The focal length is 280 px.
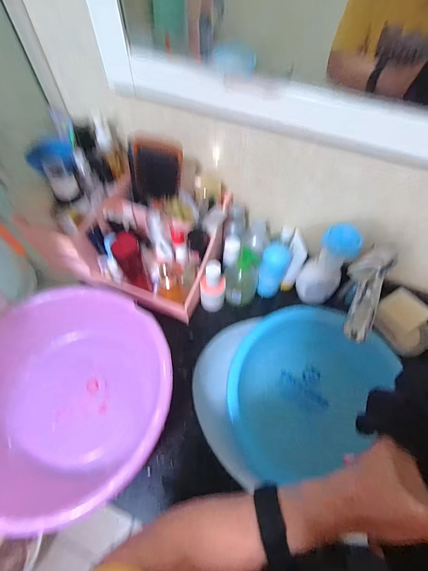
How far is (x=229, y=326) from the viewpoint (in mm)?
613

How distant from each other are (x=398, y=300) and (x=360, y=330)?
0.129 meters

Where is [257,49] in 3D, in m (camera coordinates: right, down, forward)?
(0.292, -1.569, 1.896)

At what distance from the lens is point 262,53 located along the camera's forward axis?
75.13 inches

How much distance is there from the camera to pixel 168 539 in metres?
0.242

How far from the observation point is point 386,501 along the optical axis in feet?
0.718

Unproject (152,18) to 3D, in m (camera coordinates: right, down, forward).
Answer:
(-0.128, -0.554, 0.592)

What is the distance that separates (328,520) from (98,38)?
0.631 metres

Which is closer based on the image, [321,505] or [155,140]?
[321,505]

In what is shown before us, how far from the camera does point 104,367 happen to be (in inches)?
21.32

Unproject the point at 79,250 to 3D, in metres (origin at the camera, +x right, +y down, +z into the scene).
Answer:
(-0.251, -0.065, 0.532)

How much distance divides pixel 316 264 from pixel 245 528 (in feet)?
1.418

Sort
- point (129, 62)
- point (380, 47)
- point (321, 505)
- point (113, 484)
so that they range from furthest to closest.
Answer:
point (380, 47)
point (129, 62)
point (113, 484)
point (321, 505)

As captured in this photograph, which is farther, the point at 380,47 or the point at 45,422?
the point at 380,47

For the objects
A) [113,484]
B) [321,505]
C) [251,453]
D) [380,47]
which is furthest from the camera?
[380,47]

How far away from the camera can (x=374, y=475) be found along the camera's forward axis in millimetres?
232

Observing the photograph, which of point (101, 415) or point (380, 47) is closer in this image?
point (101, 415)

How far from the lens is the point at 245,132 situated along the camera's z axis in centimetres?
45.7

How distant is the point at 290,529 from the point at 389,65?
0.866 meters

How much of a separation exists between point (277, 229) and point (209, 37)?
23.49 inches

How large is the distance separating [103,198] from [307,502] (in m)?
0.540

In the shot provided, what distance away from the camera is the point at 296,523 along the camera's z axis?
0.239 m

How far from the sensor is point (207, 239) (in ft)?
1.799
